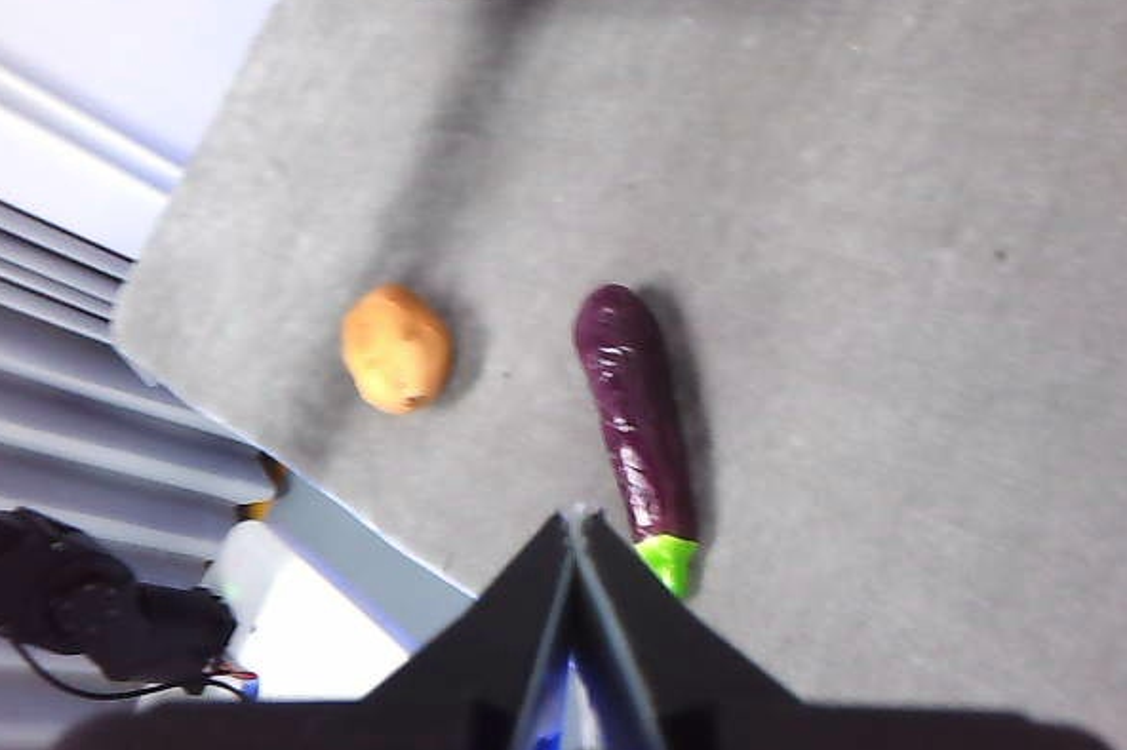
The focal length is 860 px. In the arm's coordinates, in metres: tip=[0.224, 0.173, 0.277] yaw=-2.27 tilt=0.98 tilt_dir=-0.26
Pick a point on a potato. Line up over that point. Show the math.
Potato: at (398, 347)
Spot straight below the gripper: (945, 707)
Error right in the picture ≈ -0.260 m
Error up in the picture ≈ 0.207 m
Picture right, in the arm's axes = (cos(yaw), sin(yaw)) = (cos(-2.27), sin(-2.27)) = (-0.644, -0.765)
Picture up, in the arm's axes = (-sin(yaw), cos(yaw)) = (0.765, -0.644)
Move = error right * picture right + error up * picture up = -0.260 * (-0.644, -0.765) + 0.207 * (0.765, -0.644) = (0.326, 0.066) m
New position = tip + move = (0.224, 0.173) + (0.326, 0.066) = (0.550, 0.239) m
Distance to move = sqrt(0.326^2 + 0.066^2) = 0.333 m
Already lined up (within 0.02 m)? 0.333 >= 0.02, so no
